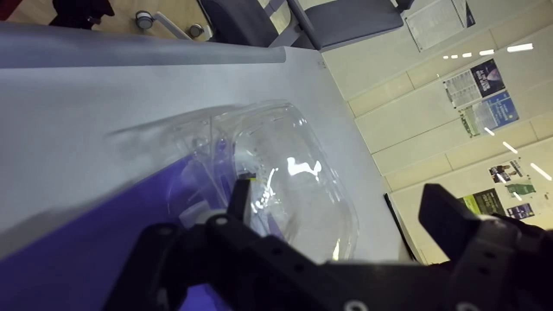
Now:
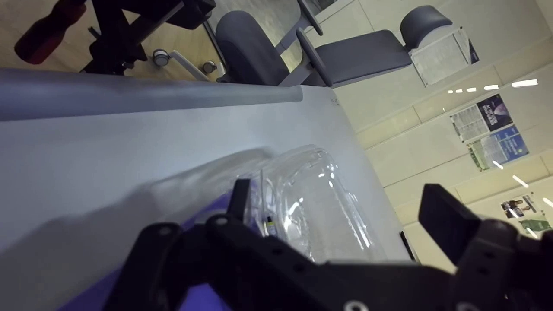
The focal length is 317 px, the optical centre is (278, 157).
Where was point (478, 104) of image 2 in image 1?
[472, 70]
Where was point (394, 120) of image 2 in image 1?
[387, 86]
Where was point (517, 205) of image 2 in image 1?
[504, 170]
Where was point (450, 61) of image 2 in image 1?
[446, 25]
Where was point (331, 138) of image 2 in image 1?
[315, 100]
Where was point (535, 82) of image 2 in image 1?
[531, 46]
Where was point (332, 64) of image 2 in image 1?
[321, 26]
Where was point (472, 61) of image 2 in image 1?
[468, 24]
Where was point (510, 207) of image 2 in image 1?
[497, 172]
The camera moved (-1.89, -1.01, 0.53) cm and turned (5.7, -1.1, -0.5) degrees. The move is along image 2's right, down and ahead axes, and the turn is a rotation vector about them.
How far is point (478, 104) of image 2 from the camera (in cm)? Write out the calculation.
In image 1: (472, 70)
Lens distortion: small
With the camera's turn undone = (472, 70) rotated by (-5.7, 1.1, 0.5) degrees = (477, 104)
Shift in x = 477 − 478 = -1 px, too small to triangulate
Depth by eye ≈ 424.2 cm
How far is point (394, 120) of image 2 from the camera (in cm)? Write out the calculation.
In image 1: (387, 86)
Lens distortion: small
With the camera's turn undone = (387, 86) rotated by (-5.7, 1.1, 0.5) degrees = (392, 119)
Shift in x = 392 − 394 = -2 px, too small to triangulate
Depth by eye ≈ 455.3 cm
